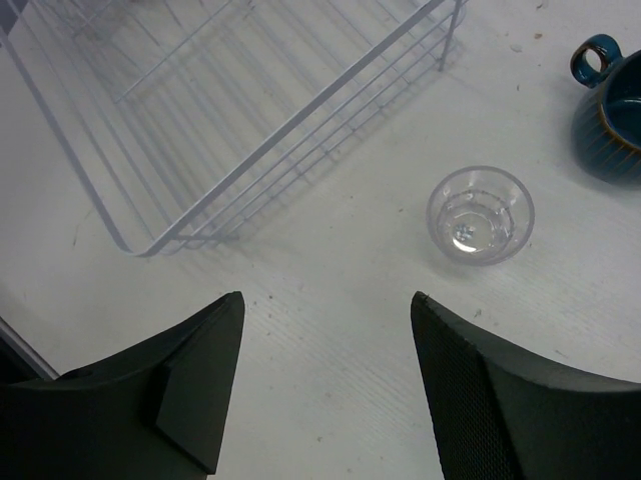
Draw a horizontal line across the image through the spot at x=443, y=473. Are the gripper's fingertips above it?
Yes
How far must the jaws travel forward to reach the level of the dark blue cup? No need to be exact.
Approximately 0.13 meters
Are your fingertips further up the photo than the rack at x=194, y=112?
No
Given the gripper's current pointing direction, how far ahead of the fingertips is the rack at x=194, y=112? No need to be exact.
Approximately 0.28 meters
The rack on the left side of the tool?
Yes
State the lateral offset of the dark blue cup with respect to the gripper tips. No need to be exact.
Right by 0.17 meters
